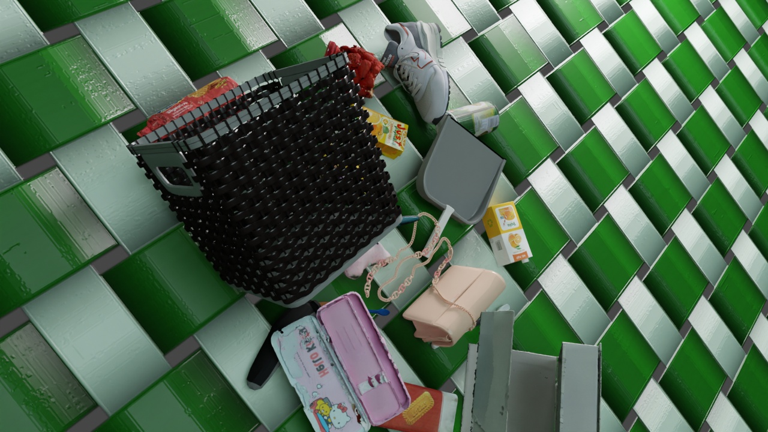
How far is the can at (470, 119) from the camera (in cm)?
111.0
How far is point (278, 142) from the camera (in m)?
0.94
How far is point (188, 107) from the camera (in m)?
0.82
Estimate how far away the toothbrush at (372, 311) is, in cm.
91.7
